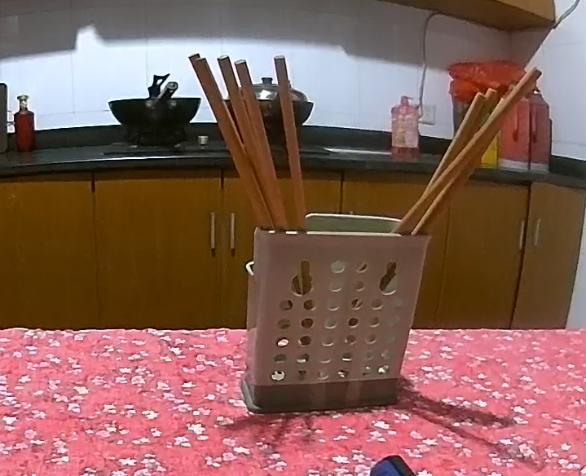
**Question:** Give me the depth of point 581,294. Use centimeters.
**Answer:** 194 cm

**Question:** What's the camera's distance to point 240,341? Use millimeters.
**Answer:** 503 mm

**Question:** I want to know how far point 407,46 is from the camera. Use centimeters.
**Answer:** 216 cm

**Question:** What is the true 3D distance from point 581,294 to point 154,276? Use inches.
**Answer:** 70 in

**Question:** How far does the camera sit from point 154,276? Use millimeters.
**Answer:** 1470 mm

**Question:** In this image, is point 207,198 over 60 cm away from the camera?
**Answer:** yes

